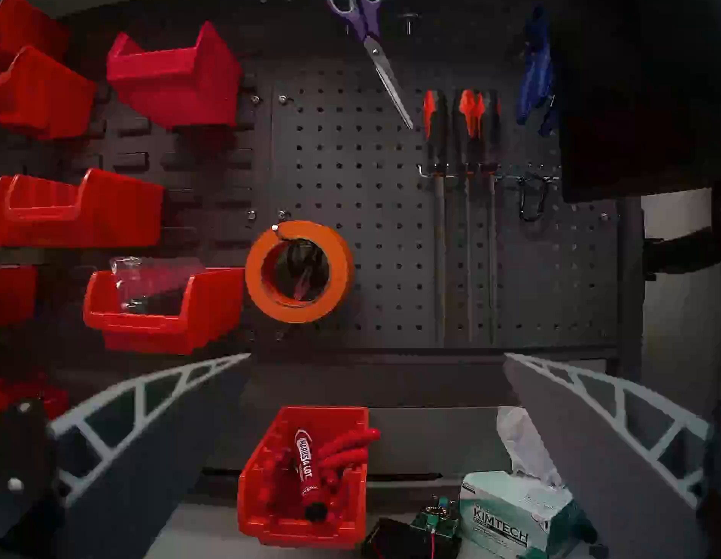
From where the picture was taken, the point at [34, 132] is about 42 cm away.
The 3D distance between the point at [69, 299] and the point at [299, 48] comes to 46 cm.
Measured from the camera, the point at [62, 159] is 48 cm away.
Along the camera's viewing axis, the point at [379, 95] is 46 cm out.
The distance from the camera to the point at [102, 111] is 47 cm.
